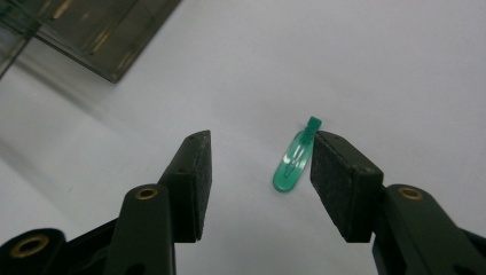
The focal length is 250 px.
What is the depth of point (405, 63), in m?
0.178
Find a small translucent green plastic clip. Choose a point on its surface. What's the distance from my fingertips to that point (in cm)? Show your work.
Where the fingertips would meet: at (262, 151), depth ≈ 11.2 cm
Small translucent green plastic clip: at (292, 166), depth ≈ 16.7 cm
Forward = object depth - fingertip depth = 16.7 - 11.2 = 5.5 cm
Right of the fingertips ≈ 2.5 cm
Down from the fingertips ≈ 1.3 cm
Total distance = √(forward² + right² + down²) = √(5.5² + 2.5² + 1.3²) = 6.2 cm
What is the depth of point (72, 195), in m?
0.187
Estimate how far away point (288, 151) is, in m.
0.171
